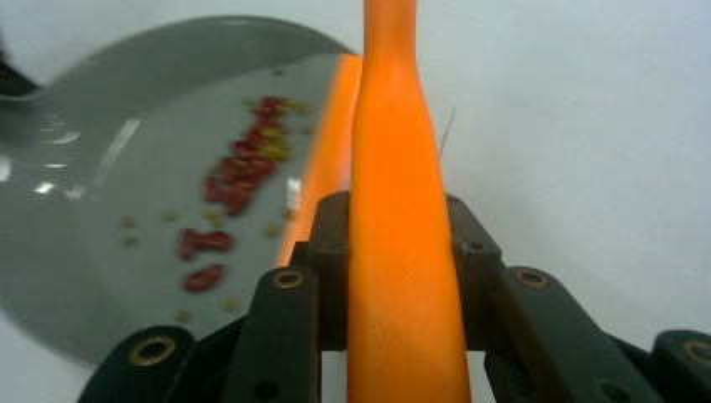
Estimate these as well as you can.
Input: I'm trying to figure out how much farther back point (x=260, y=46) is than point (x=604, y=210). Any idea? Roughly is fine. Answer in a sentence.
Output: Depth difference is 3 inches.
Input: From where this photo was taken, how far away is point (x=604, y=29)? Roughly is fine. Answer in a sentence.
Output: I'd say 8 inches.
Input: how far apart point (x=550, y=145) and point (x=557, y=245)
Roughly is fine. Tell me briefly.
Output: About 2 inches, straight-line.
